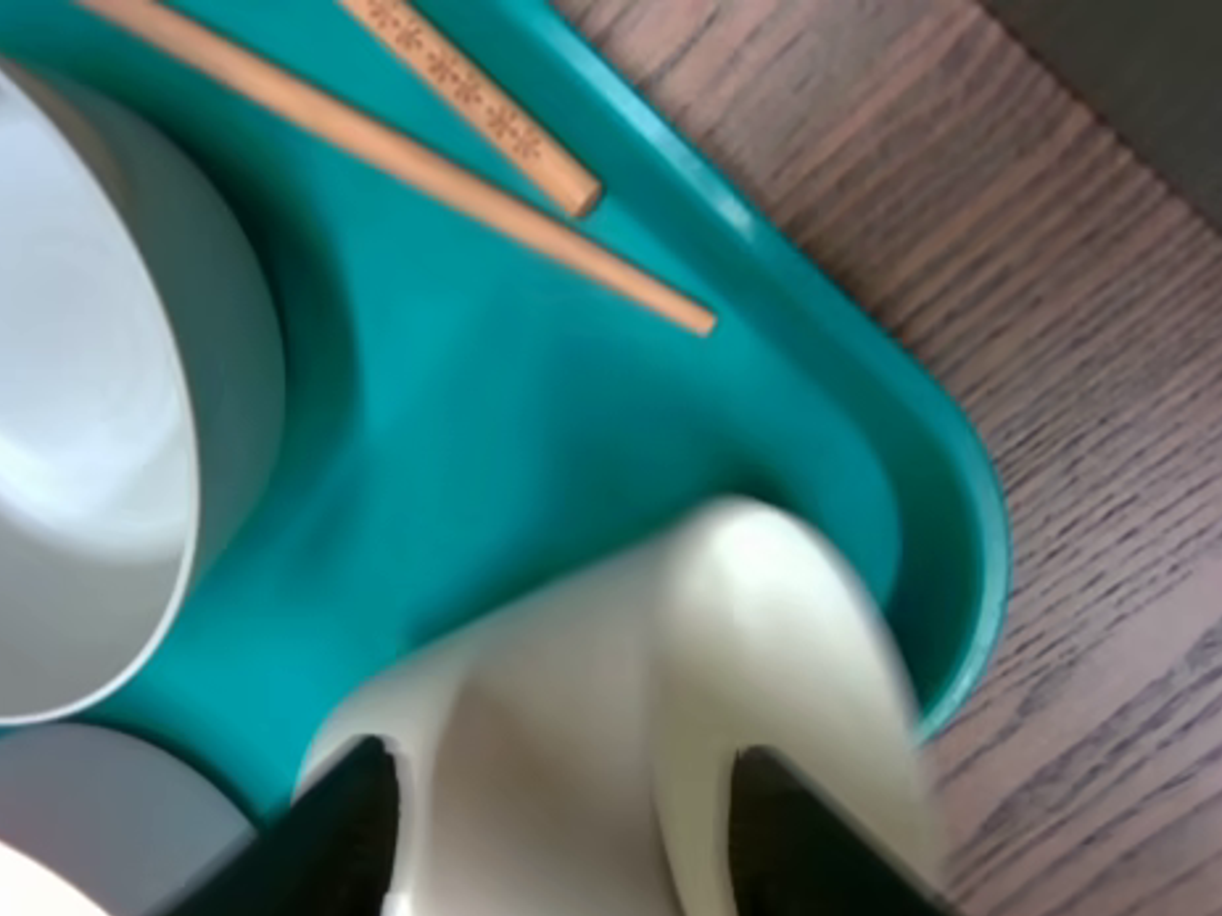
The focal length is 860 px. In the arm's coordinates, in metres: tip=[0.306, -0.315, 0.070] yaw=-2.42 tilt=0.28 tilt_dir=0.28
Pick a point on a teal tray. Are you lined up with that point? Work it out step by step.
Teal tray: at (521, 421)
Going straight down, the gripper lands at: (658, 542)
Gap right in the image ≈ -0.028 m
Gap up in the image ≈ 0.020 m
Image right, in the arm's axes = (cos(yaw), sin(yaw)) = (cos(-2.42), sin(-2.42)) = (-0.751, -0.661)
Image up, in the arm's axes = (-sin(yaw), cos(yaw)) = (0.661, -0.751)
Move = gap right * image right + gap up * image up = -0.028 * (-0.751, -0.661) + 0.020 * (0.661, -0.751) = (0.034, 0.003) m
Target = tip + move = (0.306, -0.315) + (0.034, 0.003) = (0.340, -0.312) m
Length of the move = sqrt(0.034^2 + 0.003^2) = 0.034 m
Lined up (within 0.02 m)? 0.034 >= 0.02, so no
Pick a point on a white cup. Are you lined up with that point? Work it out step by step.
White cup: at (3, 347)
Going straight down, the gripper lands at: (658, 542)
Gap right in the image ≈ -0.138 m
Gap up in the image ≈ 0.029 m
Image right, in the arm's axes = (cos(yaw), sin(yaw)) = (cos(-2.42), sin(-2.42)) = (-0.751, -0.661)
Image up, in the arm's axes = (-sin(yaw), cos(yaw)) = (0.661, -0.751)
Move = gap right * image right + gap up * image up = -0.138 * (-0.751, -0.661) + 0.029 * (0.661, -0.751) = (0.123, 0.069) m
Target = tip + move = (0.306, -0.315) + (0.123, 0.069) = (0.429, -0.246) m
Length of the move = sqrt(0.123^2 + 0.069^2) = 0.141 m
Lined up (within 0.02 m)? 0.141 >= 0.02, so no
